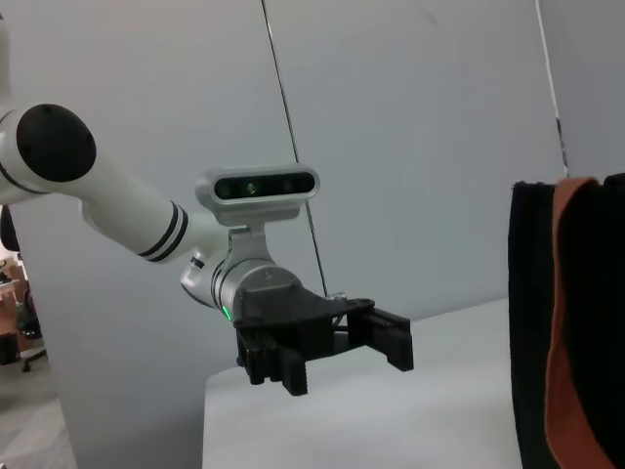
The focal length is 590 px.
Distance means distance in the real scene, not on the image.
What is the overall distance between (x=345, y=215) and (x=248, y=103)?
0.214 m

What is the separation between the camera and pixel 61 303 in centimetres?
82.5

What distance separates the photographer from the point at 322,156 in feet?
2.844

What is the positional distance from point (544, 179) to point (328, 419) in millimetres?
536

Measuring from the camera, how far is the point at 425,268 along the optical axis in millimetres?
902

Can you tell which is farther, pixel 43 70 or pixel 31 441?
pixel 31 441

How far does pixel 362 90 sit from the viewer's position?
867 mm

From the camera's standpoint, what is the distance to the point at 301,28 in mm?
849

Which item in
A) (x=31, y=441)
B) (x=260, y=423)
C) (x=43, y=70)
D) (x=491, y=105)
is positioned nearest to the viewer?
(x=260, y=423)

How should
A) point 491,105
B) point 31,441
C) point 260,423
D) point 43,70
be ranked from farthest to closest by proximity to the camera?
point 31,441 > point 491,105 > point 43,70 > point 260,423

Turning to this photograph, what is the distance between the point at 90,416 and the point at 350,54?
24.98 inches

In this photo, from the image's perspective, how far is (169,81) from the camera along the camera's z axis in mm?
830

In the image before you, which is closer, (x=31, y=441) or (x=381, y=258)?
(x=381, y=258)

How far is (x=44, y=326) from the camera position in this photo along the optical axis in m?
0.826

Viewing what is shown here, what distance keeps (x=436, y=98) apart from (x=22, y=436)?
2.147 m

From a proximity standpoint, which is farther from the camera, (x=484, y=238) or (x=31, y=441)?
(x=31, y=441)

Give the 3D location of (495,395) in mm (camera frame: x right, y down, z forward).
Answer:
(172, 156, 581)

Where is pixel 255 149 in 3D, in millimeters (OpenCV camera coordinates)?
(-93, -125, 852)

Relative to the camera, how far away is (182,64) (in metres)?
0.831

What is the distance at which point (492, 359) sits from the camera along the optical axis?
675mm

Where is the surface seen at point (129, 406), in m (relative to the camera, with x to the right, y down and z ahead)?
(-0.269, 0.242, 0.844)

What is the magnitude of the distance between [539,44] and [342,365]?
0.563 meters

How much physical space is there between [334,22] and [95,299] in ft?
1.698
